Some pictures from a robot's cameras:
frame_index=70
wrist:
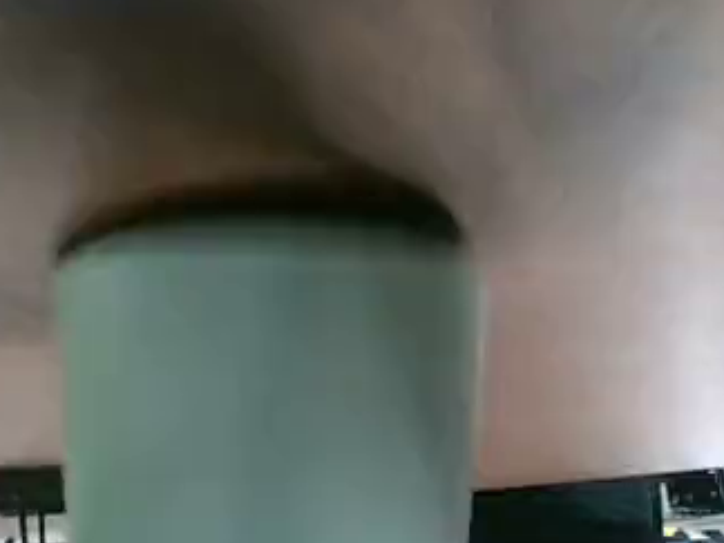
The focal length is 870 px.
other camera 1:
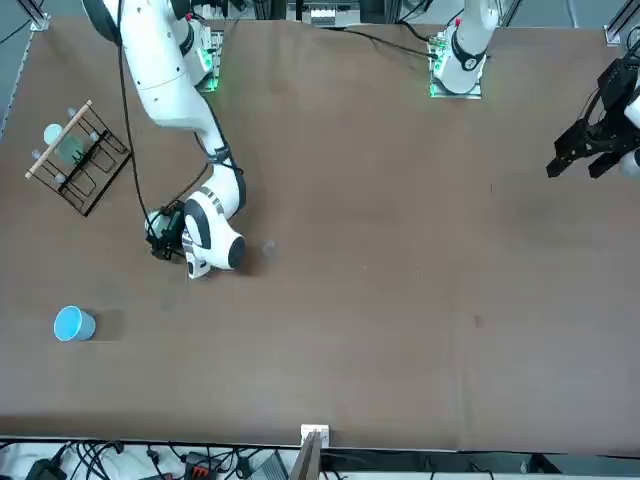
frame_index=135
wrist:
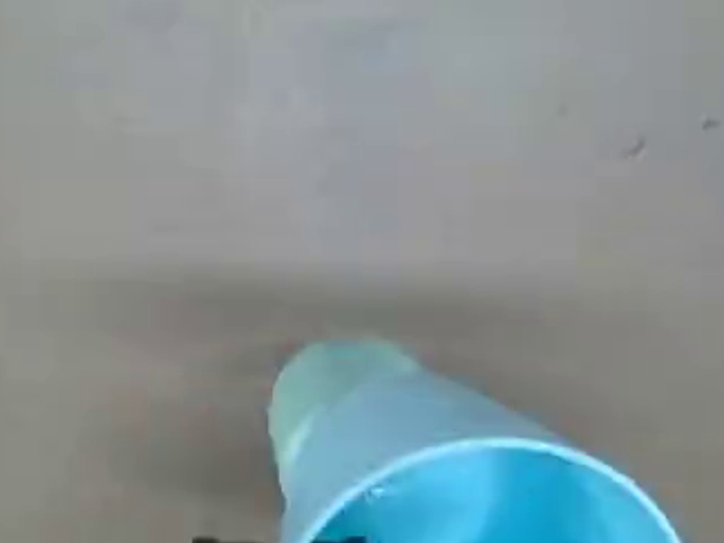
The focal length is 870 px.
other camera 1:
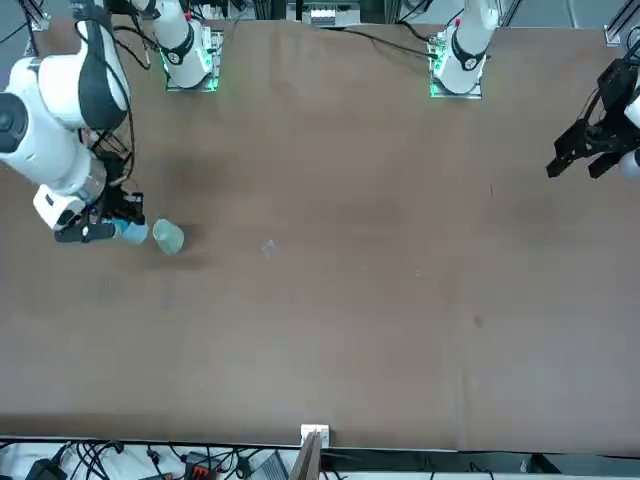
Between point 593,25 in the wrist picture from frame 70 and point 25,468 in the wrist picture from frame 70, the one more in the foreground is point 593,25 in the wrist picture from frame 70.
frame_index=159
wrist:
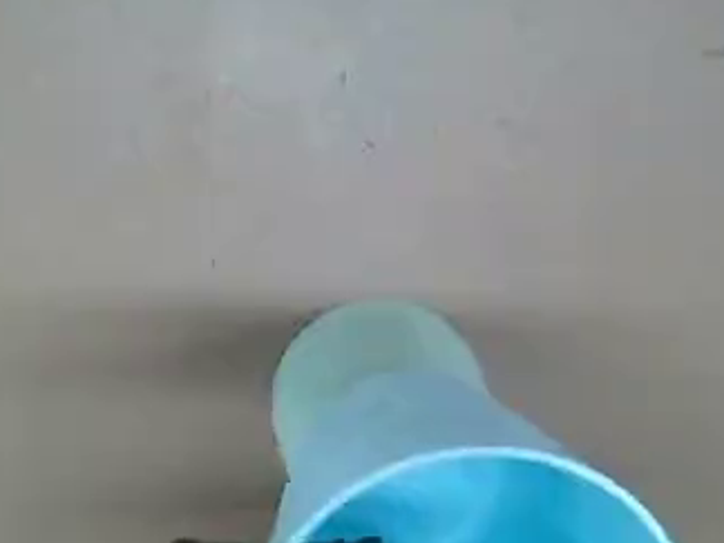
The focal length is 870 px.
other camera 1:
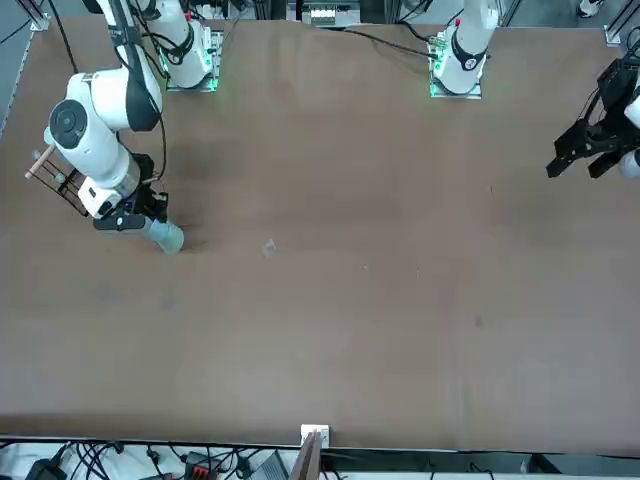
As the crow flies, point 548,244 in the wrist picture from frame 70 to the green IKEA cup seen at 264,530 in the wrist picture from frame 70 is 7.6 centimetres.
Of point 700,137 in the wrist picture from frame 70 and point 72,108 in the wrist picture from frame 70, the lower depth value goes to point 72,108 in the wrist picture from frame 70.
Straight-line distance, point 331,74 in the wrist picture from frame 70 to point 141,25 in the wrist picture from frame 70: 2.2 centimetres.
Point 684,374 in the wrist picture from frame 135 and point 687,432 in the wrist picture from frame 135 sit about 2.8 centimetres from each other.
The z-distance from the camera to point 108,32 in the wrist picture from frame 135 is 36.8 centimetres.
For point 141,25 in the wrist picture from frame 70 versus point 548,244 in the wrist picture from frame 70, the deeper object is point 548,244 in the wrist picture from frame 70.
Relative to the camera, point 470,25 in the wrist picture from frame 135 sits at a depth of 37.4 centimetres.
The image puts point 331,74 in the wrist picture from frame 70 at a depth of 9.7 centimetres.
